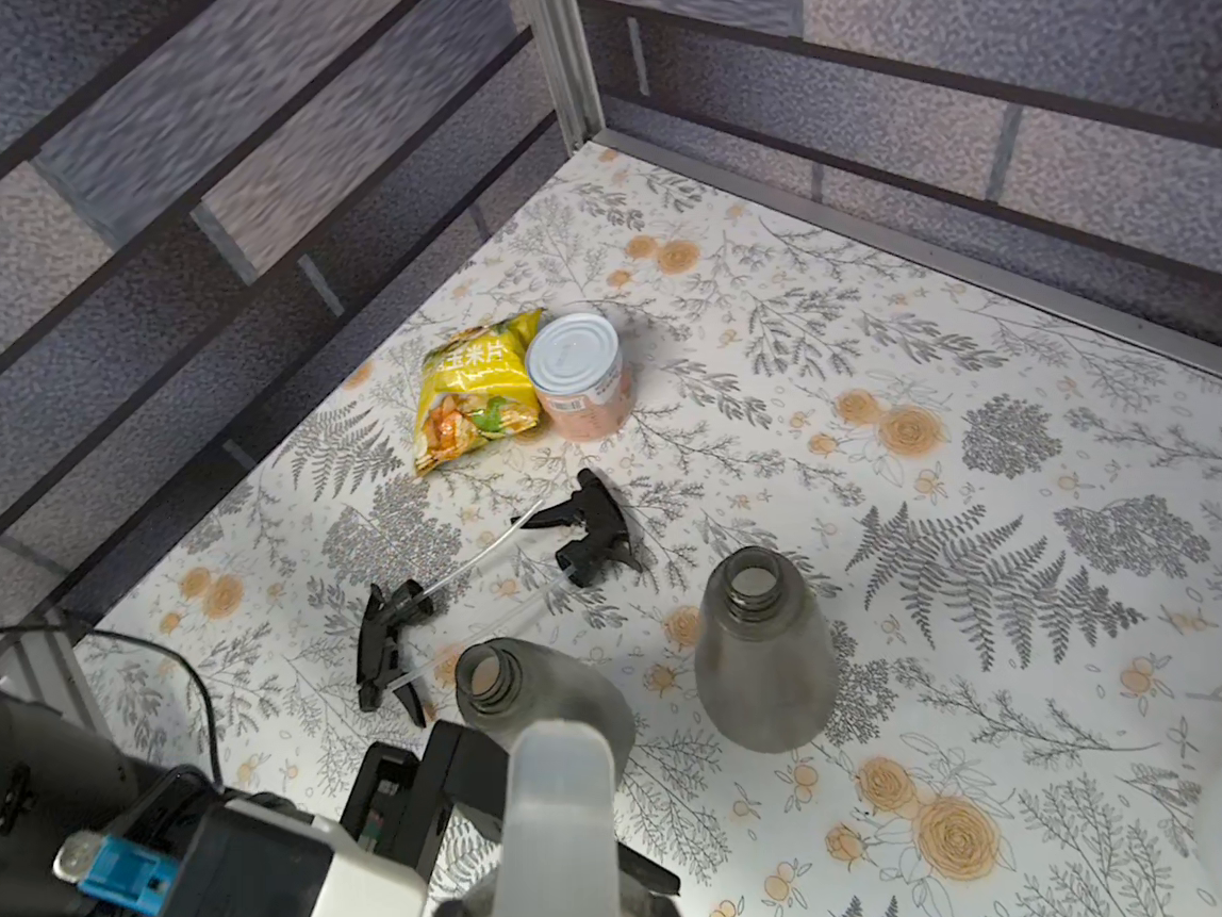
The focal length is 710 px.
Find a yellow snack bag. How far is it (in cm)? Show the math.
Location: (477, 404)
Endpoints: (456, 336), (498, 437)
Apparent span = √((498 − 456)² + (437 − 336)²) = 109 px
Real span ≈ 9.5 cm
Distance from the camera = focal length × real span ÷ apparent span = 710 × 9.5 ÷ 109 = 61.9 cm
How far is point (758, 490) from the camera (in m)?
0.52
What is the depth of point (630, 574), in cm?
51.4
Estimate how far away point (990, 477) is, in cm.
46.9
